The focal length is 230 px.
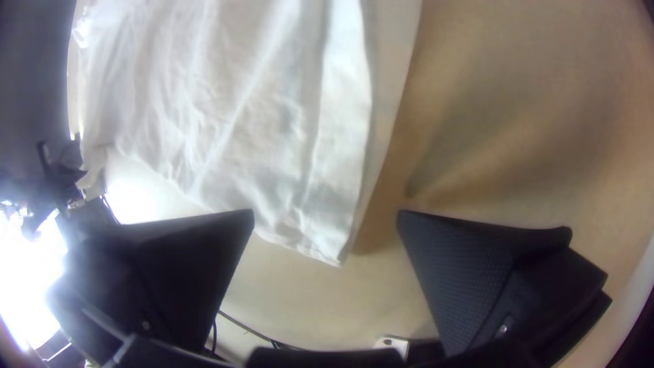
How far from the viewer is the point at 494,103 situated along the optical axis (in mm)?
90

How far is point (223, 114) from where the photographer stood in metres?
0.138

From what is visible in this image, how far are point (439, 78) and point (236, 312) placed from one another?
31.5cm

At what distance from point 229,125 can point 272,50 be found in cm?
5.3

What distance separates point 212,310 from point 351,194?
0.083 meters

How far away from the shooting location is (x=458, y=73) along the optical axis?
9.3 cm

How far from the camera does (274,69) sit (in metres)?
0.114

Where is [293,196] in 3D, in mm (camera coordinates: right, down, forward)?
(-19, 22, 125)

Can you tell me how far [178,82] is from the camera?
151 millimetres

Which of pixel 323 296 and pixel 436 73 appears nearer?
pixel 436 73

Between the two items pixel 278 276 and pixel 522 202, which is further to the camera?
pixel 278 276

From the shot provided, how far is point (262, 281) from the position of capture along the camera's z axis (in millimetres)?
184

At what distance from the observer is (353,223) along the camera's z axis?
0.385 feet

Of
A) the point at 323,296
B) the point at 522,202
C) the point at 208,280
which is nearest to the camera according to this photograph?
the point at 208,280

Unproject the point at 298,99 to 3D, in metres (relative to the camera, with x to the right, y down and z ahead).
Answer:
(-0.015, -0.029, 0.116)

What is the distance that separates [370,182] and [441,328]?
7.8 cm

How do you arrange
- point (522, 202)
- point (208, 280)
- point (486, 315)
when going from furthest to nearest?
point (522, 202), point (208, 280), point (486, 315)

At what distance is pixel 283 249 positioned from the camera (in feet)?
0.528

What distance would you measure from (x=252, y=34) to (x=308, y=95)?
0.052 metres

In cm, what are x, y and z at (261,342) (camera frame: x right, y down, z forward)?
(-9.1, 25.8, 23.8)

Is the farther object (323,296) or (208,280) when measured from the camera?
(323,296)

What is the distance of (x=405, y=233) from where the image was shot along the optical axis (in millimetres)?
101
